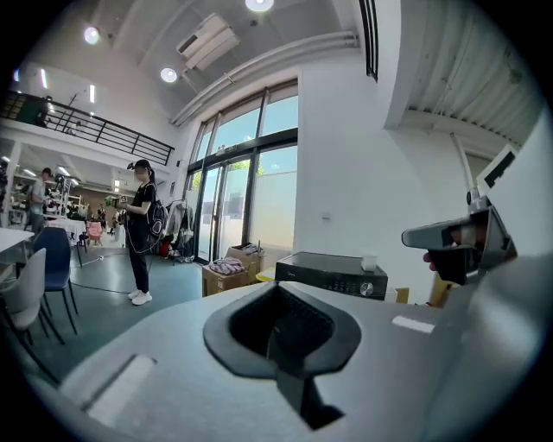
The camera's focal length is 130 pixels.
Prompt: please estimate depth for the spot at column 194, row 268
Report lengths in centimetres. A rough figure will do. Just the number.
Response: 239

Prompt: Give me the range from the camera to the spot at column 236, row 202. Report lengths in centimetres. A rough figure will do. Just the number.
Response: 239

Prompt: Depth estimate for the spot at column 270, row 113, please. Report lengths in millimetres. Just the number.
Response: 2339

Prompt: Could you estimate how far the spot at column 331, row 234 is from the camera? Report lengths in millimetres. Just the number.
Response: 1368

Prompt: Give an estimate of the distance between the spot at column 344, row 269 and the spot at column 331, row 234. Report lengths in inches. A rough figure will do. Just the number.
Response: 32

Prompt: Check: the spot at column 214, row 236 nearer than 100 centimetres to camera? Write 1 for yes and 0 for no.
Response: 0

